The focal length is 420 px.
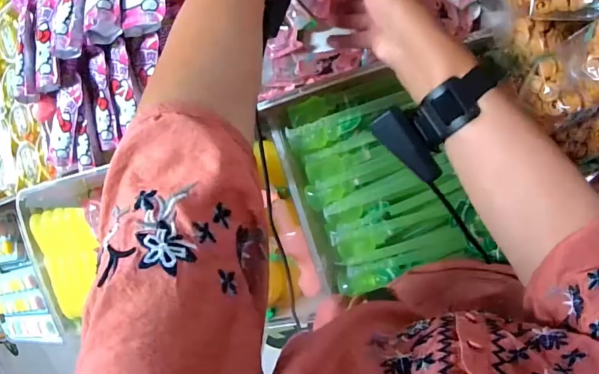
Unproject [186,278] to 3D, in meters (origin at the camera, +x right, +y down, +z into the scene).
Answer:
(-0.058, 0.047, 0.202)

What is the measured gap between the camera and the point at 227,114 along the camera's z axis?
0.915 feet

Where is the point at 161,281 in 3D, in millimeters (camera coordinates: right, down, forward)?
(-70, 48, 196)

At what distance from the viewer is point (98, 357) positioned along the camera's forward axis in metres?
0.17

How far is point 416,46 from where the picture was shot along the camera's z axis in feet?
0.99

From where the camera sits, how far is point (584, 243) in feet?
0.78

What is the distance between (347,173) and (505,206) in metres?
0.26

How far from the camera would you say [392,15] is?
30.8cm

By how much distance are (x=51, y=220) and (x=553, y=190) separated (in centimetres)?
77.2

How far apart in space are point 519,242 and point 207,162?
0.23m

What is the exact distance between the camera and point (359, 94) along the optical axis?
20.30 inches

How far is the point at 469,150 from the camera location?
29.9cm

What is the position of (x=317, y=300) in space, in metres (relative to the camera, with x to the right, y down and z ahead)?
(0.021, 0.161, 0.572)

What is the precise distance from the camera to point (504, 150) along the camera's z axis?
27.4 cm

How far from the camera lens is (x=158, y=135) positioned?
24.4 cm

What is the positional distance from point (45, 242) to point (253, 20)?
2.112 feet
